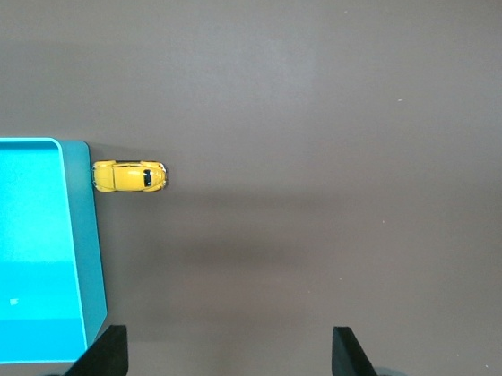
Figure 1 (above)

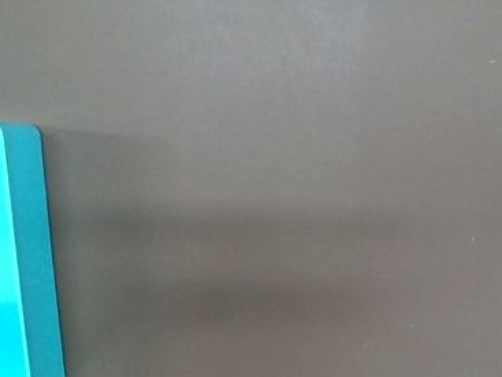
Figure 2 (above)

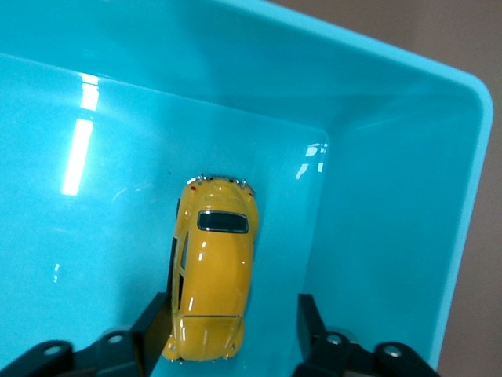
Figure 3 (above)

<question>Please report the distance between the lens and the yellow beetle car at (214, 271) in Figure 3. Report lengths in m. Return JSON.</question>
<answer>{"answer_m": 0.150}</answer>
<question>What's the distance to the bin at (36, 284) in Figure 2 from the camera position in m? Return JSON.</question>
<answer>{"answer_m": 0.543}</answer>
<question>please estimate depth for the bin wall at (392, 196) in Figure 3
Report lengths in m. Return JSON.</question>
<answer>{"answer_m": 0.150}</answer>
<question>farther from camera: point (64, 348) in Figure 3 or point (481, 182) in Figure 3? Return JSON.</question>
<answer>{"answer": "point (481, 182) in Figure 3"}</answer>
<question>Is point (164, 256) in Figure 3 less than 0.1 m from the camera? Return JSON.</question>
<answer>{"answer": false}</answer>
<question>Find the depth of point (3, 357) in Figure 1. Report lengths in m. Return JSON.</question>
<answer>{"answer_m": 0.512}</answer>
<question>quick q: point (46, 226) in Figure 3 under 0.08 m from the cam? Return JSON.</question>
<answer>{"answer": false}</answer>
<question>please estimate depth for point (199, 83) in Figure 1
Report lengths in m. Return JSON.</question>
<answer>{"answer_m": 0.516}</answer>
